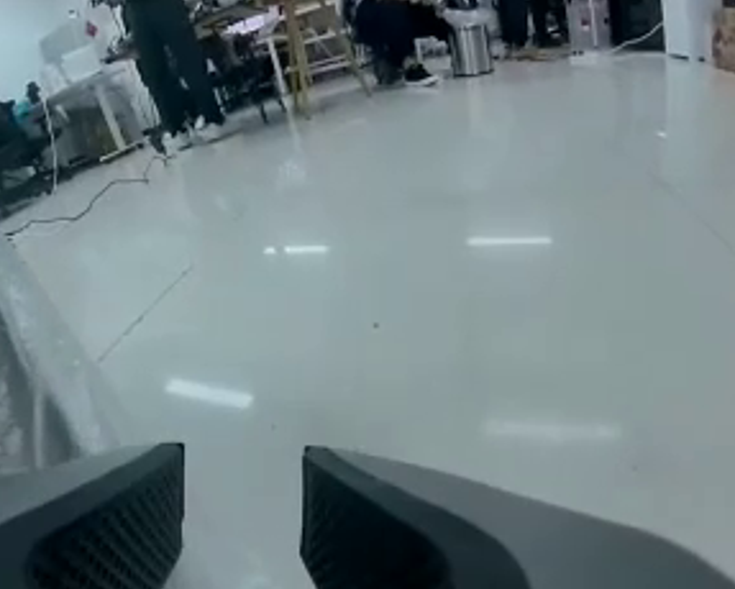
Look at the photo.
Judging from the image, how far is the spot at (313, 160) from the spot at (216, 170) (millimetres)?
440 mm
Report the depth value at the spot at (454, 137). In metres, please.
1.037 m
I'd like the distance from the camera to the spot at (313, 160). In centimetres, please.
110.8 cm
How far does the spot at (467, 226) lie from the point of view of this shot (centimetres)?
58.9 cm
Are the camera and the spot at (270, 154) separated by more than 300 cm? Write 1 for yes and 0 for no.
0
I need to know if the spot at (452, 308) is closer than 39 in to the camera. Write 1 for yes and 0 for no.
1
